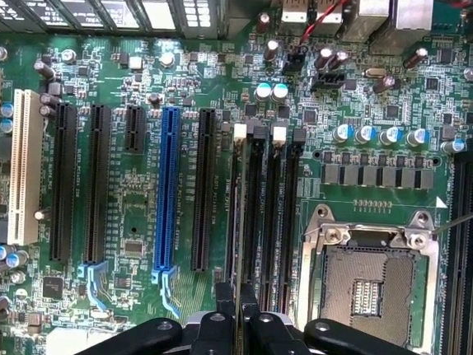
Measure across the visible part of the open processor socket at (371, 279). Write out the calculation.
True span ≈ 7.6 cm
Endpoints: (301, 275), (437, 283)
Apparent span = √((437 - 301)² + (283 - 275)²) = 136 px
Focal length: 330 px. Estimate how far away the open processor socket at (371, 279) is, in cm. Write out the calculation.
Distance from the camera = focal length × true span / apparent span = 330 × 7.6 / 136 = 18.4 cm
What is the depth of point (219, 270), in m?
0.19
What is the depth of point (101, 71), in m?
0.19
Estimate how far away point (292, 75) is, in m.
0.18
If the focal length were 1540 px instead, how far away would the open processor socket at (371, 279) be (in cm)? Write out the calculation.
Distance from the camera = focal length × true span / apparent span = 1540 × 7.6 / 136 = 86.1 cm
